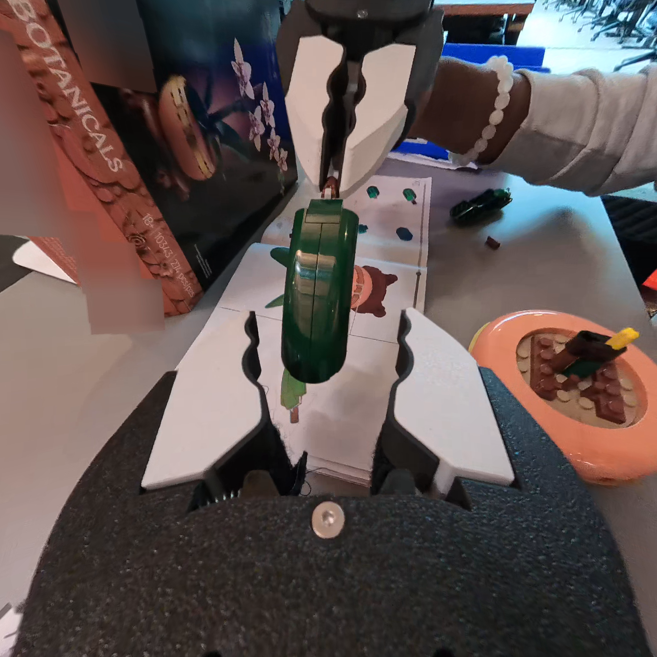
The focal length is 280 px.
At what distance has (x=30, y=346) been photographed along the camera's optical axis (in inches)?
8.85

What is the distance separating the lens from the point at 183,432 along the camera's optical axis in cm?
7.0

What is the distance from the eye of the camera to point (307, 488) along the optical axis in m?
0.16

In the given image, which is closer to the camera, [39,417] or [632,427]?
[632,427]

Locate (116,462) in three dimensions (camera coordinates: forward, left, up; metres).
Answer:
(0.064, 0.049, -0.031)

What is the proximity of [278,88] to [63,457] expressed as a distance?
368mm

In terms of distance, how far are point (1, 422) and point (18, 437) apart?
0.071 feet

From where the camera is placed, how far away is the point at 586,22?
417.7 cm

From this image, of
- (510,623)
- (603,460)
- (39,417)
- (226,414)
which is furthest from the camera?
(39,417)

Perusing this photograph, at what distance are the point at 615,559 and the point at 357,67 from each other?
237 mm

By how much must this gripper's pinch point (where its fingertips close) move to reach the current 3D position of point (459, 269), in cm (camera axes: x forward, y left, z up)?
(12.2, -12.7, 4.8)

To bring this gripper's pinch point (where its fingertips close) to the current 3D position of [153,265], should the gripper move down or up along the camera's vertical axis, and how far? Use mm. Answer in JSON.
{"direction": "up", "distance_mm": 37}

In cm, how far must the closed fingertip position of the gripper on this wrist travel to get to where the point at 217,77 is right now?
21.4

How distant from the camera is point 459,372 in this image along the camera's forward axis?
0.09 meters

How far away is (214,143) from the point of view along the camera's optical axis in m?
0.23

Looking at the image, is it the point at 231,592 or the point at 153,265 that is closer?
the point at 231,592

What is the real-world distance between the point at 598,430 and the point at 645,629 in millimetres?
101

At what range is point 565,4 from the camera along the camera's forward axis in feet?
15.50

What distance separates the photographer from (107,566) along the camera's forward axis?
0.156 ft

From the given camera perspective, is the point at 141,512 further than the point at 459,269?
No

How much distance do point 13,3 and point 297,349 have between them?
17.9 centimetres

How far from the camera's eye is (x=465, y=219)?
0.31 m

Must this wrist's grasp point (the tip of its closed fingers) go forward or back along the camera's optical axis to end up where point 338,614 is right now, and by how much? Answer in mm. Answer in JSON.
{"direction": "back", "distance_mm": 105}

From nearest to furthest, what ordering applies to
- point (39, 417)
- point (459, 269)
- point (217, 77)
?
point (39, 417) → point (217, 77) → point (459, 269)

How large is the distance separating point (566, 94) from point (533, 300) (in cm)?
16.9

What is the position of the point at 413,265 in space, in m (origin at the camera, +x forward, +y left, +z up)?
(0.267, -0.082, 0.061)

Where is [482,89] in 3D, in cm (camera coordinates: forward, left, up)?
(21.7, -12.1, 18.8)
